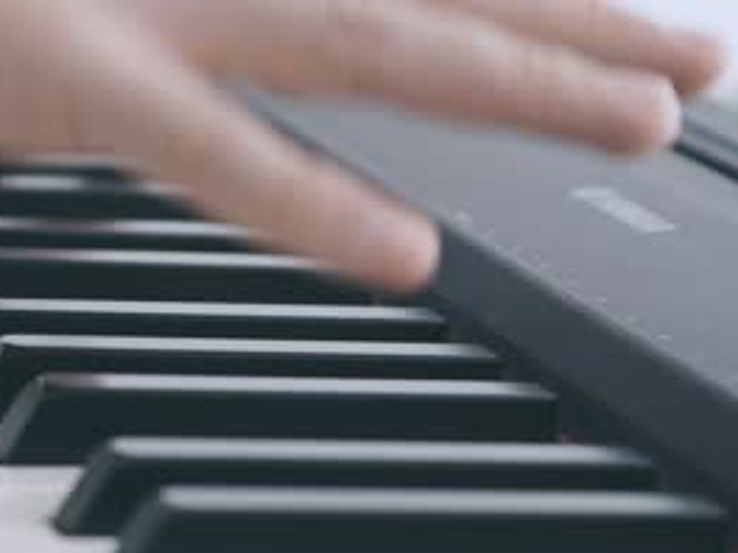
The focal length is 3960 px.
the black key at <409, 532> depth (from camera) ... 542 mm.
